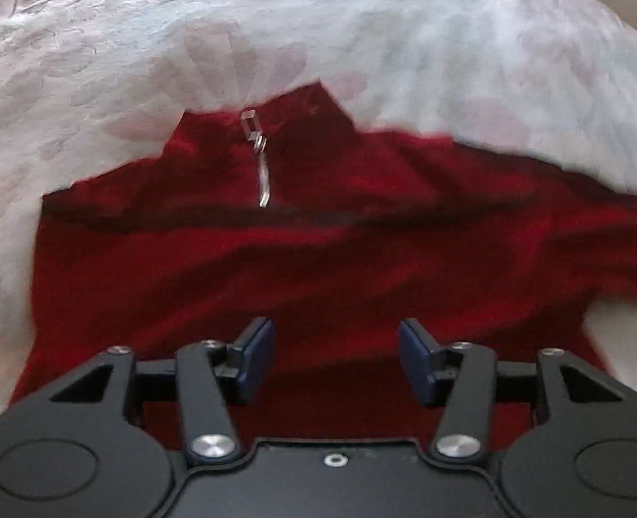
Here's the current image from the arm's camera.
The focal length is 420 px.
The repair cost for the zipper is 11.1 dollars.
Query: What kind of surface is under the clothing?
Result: It is lying on a pale fabric with a faint flower pattern.
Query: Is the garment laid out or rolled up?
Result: The garment is laid out fairly flat, with some wrinkles.
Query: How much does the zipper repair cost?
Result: 11.1 dollars
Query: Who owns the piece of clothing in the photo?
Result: I can't tell from the photo who owns it.
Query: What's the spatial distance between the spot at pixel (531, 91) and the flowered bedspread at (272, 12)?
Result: approx. 40.7 centimetres
